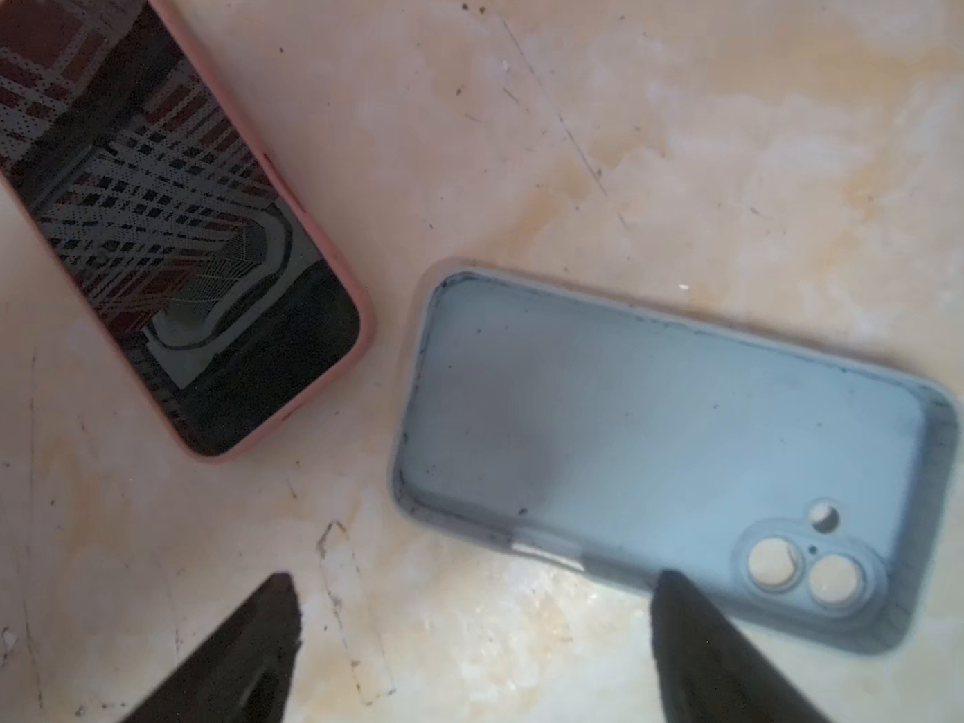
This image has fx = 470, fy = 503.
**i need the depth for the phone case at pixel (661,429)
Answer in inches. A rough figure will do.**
5 inches

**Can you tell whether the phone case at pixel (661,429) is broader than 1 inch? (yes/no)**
yes

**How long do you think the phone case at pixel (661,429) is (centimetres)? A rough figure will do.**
15 centimetres

